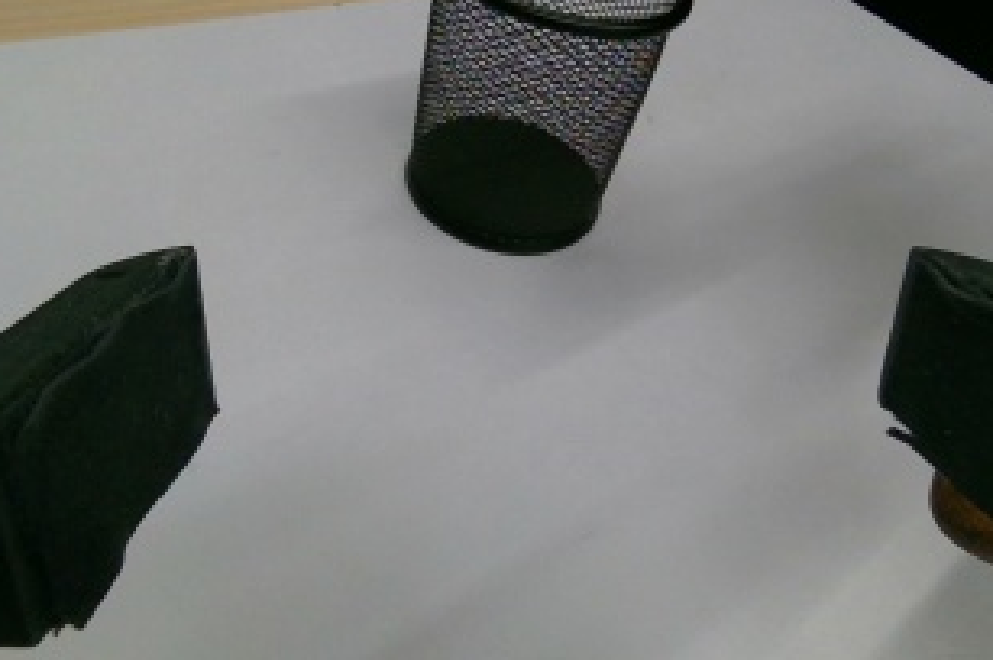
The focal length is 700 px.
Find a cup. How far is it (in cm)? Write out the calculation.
Position in the image: (509, 98)
Endpoints: (422, 72), (645, 91)
Apparent size = √((645 - 422)² + (91 - 72)²) = 224 px
Physical size ≈ 7.7 cm
Distance from the camera = focal length · physical size / apparent size = 700 · 7.7 / 224 = 24.1 cm
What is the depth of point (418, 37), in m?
0.372
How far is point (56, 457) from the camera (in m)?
0.061
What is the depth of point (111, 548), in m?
0.069
